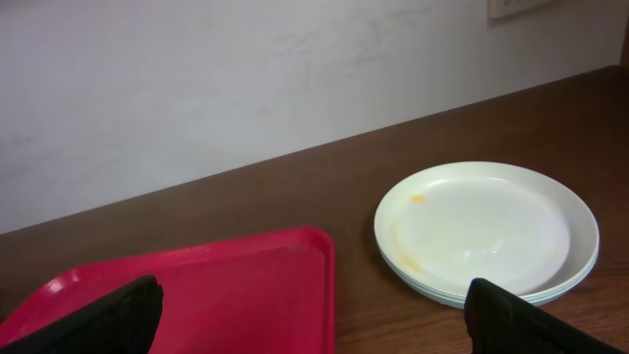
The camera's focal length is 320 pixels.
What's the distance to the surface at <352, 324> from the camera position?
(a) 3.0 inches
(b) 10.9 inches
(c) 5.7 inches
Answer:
b
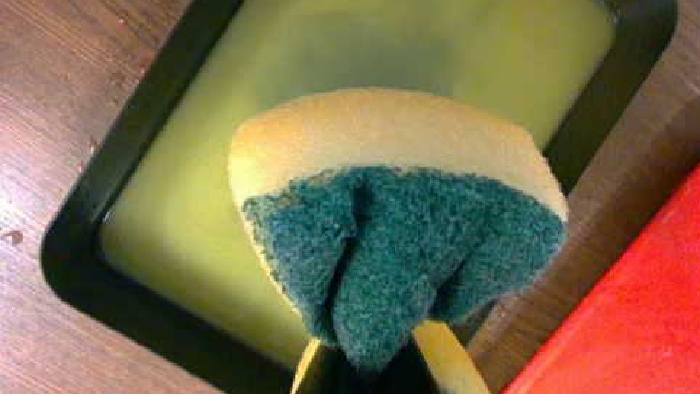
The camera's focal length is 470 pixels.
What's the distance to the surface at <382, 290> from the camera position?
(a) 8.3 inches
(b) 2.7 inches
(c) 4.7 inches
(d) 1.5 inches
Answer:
b
